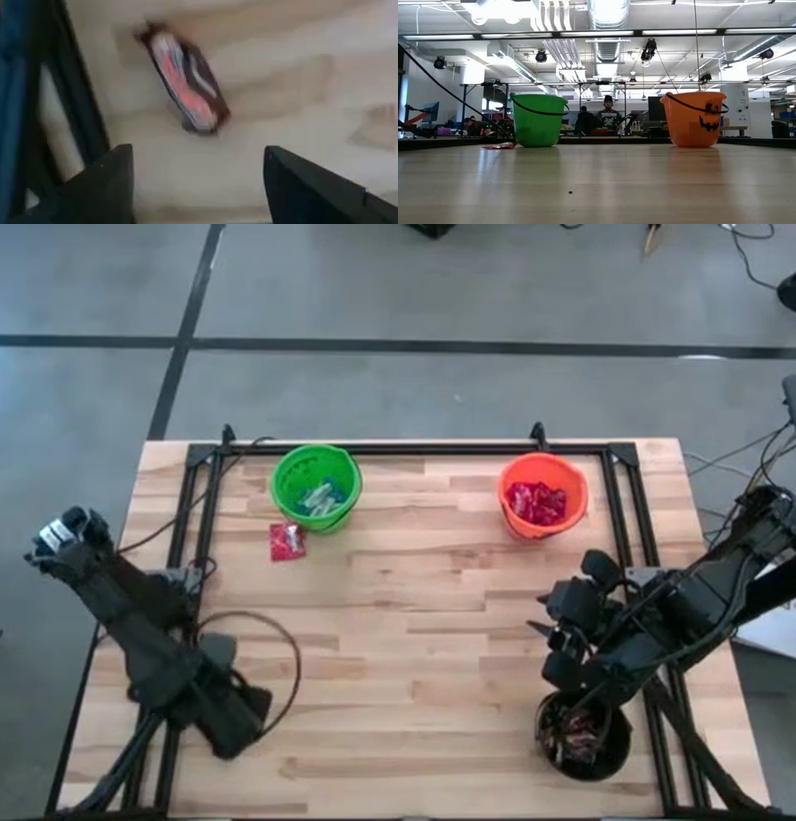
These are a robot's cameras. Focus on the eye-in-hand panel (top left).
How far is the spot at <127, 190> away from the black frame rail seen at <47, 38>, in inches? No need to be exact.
about 7 in
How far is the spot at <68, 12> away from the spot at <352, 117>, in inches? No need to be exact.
about 9 in
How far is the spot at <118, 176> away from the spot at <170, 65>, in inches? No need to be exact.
about 6 in
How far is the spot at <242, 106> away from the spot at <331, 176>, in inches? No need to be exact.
about 7 in
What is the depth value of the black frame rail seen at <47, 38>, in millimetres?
about 224 mm
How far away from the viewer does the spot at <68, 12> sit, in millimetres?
about 257 mm
